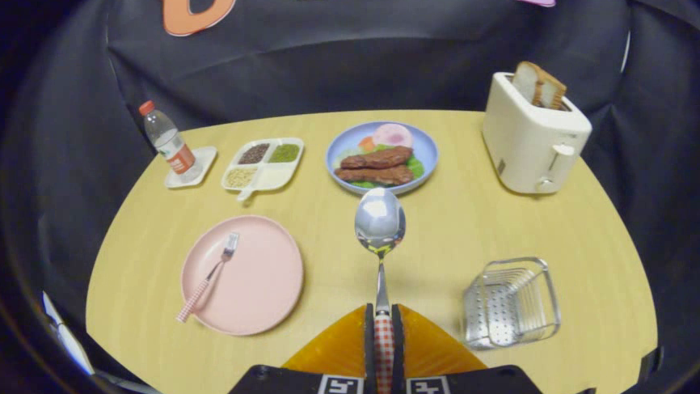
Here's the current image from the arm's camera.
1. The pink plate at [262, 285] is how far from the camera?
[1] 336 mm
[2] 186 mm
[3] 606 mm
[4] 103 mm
1
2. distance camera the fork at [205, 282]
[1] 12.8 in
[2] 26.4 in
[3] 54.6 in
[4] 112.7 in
1
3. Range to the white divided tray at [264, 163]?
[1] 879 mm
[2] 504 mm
2
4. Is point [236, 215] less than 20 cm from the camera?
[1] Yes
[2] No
2
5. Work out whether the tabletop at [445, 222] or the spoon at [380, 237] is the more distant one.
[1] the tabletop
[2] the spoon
1
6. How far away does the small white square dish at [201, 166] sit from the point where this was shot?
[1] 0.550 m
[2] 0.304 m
1
